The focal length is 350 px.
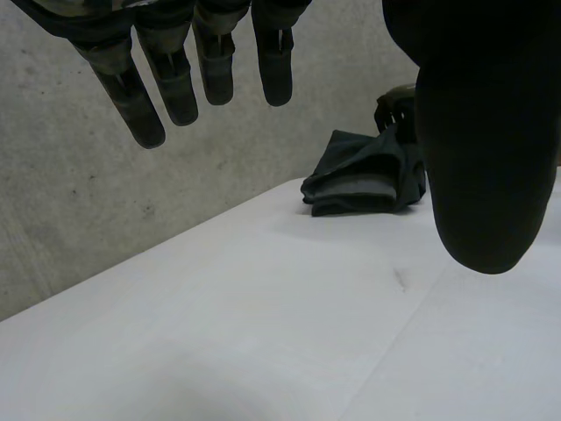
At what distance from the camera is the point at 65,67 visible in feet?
1.881

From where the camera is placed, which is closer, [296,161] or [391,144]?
[391,144]

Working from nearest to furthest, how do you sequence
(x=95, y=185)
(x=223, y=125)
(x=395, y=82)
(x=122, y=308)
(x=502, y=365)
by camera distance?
(x=502, y=365)
(x=122, y=308)
(x=95, y=185)
(x=223, y=125)
(x=395, y=82)

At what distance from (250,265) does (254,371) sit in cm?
21.1

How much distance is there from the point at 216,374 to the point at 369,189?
1.273 feet

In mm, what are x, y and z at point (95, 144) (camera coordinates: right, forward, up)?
(-334, 613, 124)

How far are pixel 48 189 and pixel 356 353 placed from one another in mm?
551

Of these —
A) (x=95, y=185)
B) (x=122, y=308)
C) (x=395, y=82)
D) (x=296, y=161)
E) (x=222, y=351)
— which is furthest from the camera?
(x=395, y=82)

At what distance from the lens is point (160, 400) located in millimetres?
289

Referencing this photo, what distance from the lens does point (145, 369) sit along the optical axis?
1.094 feet

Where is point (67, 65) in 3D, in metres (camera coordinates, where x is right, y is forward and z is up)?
(-0.361, 0.576, 0.251)

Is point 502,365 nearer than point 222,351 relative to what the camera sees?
Yes

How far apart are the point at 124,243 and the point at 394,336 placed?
0.542 m

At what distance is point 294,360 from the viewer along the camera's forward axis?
0.295 m

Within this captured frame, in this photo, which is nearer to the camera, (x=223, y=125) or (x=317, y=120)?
(x=223, y=125)

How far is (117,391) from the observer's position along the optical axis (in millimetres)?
314

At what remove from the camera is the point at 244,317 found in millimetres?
375

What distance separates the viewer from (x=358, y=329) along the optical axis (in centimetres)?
31.4

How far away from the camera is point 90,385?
0.333 m

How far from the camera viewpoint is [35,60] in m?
0.543

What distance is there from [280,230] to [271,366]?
1.062 ft

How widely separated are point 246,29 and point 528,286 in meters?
0.808

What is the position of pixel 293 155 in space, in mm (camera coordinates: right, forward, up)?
(34, 991, 166)
